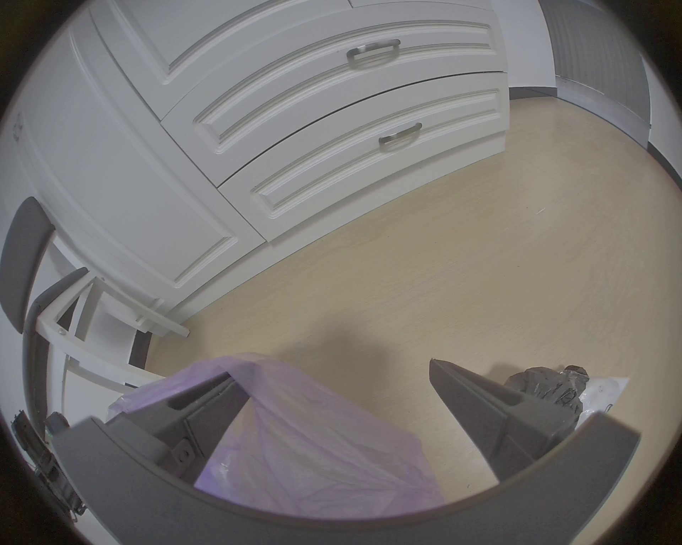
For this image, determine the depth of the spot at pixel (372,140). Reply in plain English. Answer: The distance between the lens and the spot at pixel (372,140) is 0.333 m.
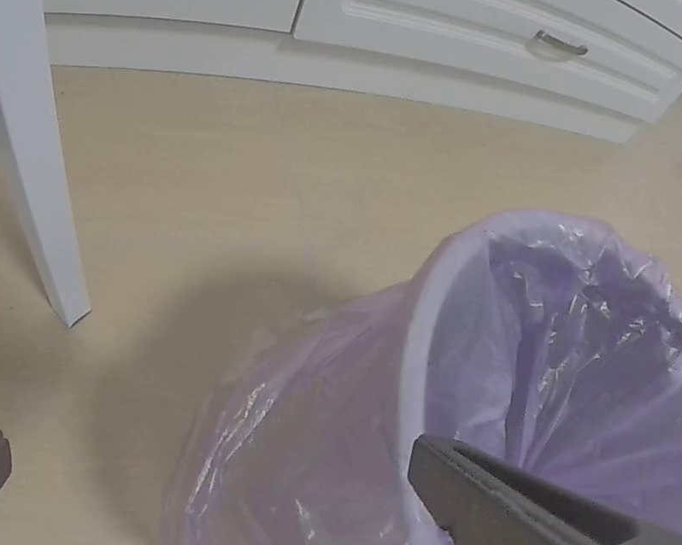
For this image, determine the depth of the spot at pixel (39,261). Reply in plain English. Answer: The distance between the lens and the spot at pixel (39,261) is 0.241 m.
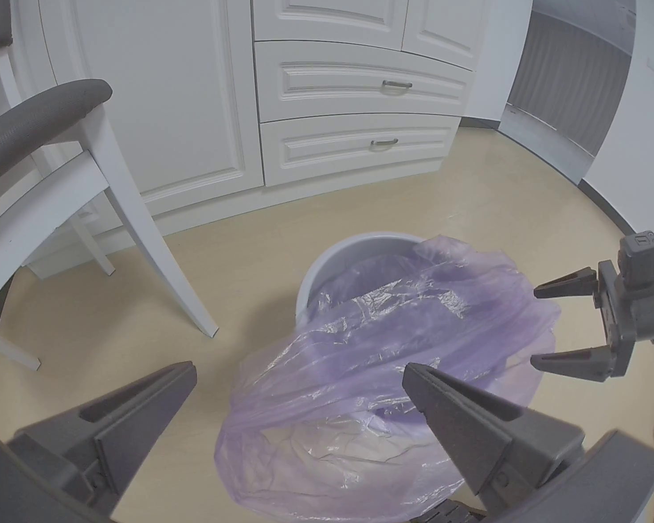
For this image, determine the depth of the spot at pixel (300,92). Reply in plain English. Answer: The distance between the lens and the spot at pixel (300,92) is 0.455 m.
